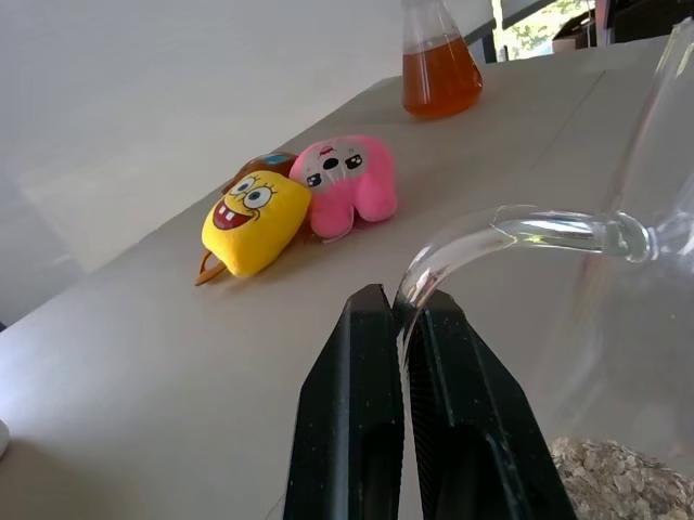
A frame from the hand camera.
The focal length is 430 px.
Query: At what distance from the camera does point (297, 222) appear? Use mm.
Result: 340
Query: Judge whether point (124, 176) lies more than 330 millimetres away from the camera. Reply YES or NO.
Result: YES.
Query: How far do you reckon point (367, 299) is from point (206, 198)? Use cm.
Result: 49.7
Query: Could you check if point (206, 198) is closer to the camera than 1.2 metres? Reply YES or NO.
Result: YES.
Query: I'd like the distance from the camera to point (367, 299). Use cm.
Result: 8.2
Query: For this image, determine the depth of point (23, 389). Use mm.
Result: 328
